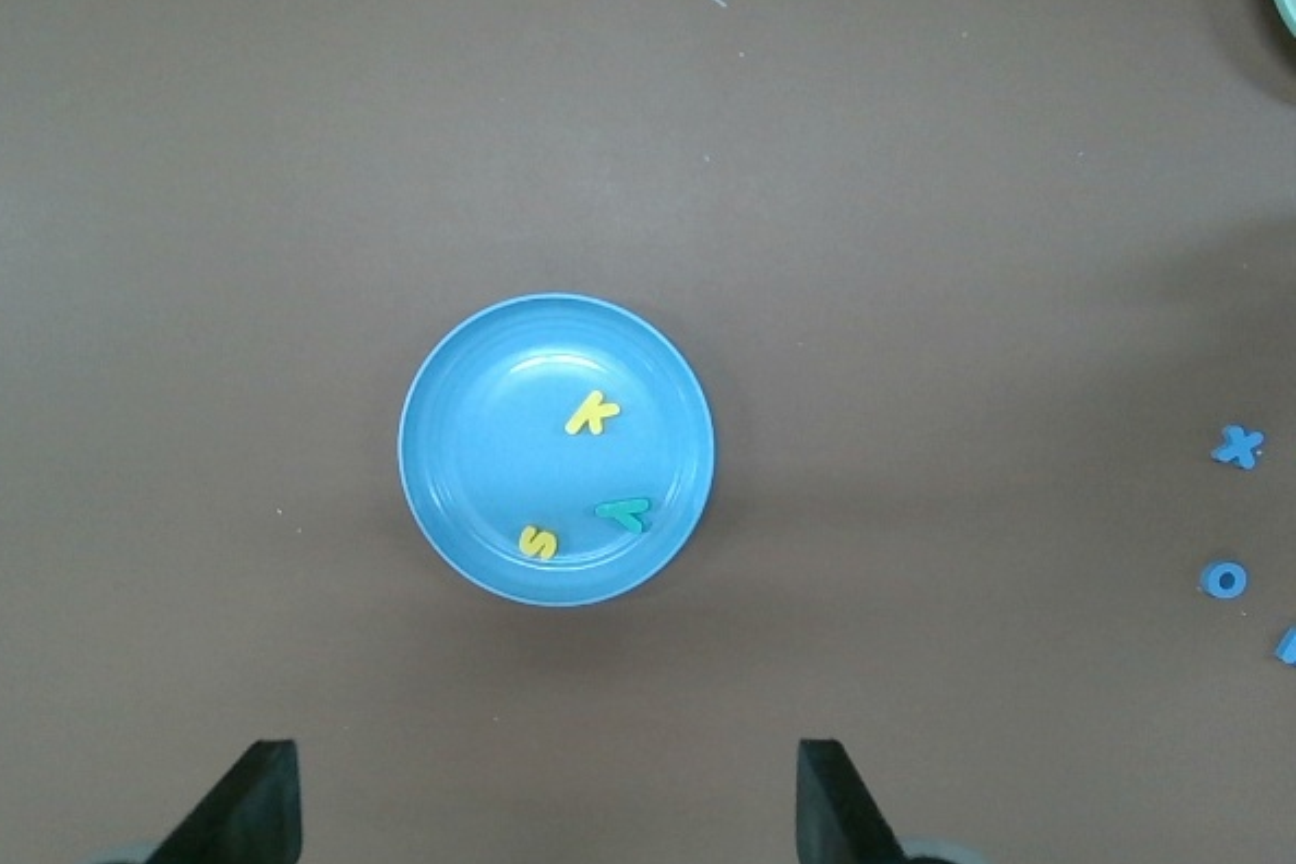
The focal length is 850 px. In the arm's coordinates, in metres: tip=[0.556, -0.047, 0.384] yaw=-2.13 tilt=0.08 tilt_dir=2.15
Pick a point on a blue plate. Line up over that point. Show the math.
Blue plate: at (557, 428)
Going straight down, the gripper lands at: (609, 438)
Error right in the image: about -0.033 m
Error up in the image: about 0.006 m
Image right, in the arm's axes = (cos(yaw), sin(yaw)) = (cos(-2.13), sin(-2.13)) = (-0.531, -0.848)
Image up, in the arm's axes = (-sin(yaw), cos(yaw)) = (0.848, -0.531)
Move = error right * image right + error up * image up = -0.033 * (-0.531, -0.848) + 0.006 * (0.848, -0.531) = (0.023, 0.025) m
Goal = tip + move = (0.556, -0.047) + (0.023, 0.025) = (0.579, -0.022) m
Length of the move = sqrt(0.023^2 + 0.025^2) = 0.034 m
Lined up before the move (within 0.02 m)? 0.034 >= 0.02, so no
